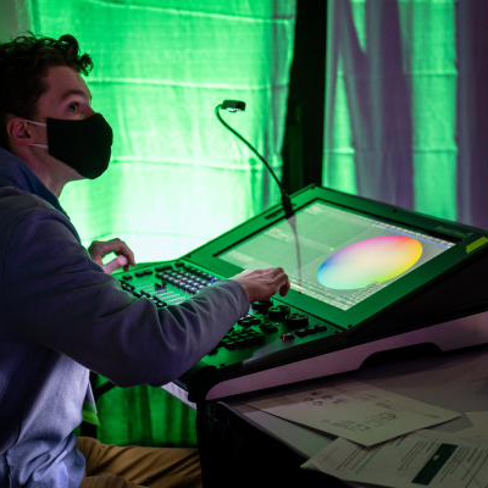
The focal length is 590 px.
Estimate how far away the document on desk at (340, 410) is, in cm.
93.4
